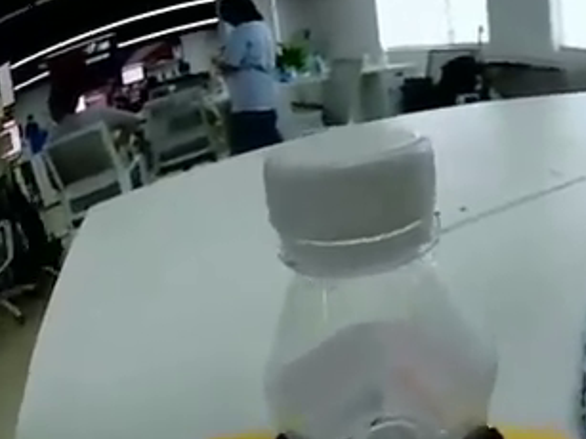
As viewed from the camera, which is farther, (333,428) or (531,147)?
(531,147)

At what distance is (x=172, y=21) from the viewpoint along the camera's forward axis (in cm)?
560.4

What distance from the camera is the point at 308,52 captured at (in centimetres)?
340.7

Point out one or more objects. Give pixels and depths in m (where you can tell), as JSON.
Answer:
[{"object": "white table", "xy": [165, 308], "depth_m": 0.380}, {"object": "clear plastic bottle", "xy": [371, 365]}]

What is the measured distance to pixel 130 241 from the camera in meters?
0.575

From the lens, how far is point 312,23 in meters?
5.662

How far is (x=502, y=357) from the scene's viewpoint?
22.7cm

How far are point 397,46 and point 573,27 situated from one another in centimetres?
219.4

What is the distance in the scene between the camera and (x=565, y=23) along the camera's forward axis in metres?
2.138

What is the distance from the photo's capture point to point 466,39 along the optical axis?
10.285ft

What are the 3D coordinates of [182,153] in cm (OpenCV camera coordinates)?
(-85.6, -50.7, 299.8)

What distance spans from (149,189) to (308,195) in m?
0.821

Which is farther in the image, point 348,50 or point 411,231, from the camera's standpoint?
point 348,50

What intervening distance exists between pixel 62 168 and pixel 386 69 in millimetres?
2530

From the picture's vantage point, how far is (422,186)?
0.066 meters

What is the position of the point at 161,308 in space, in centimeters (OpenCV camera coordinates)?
(-13.3, 8.4, 38.1)

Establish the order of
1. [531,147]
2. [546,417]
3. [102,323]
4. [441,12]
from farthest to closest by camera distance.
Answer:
[441,12]
[531,147]
[102,323]
[546,417]

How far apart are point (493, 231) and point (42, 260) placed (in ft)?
10.545
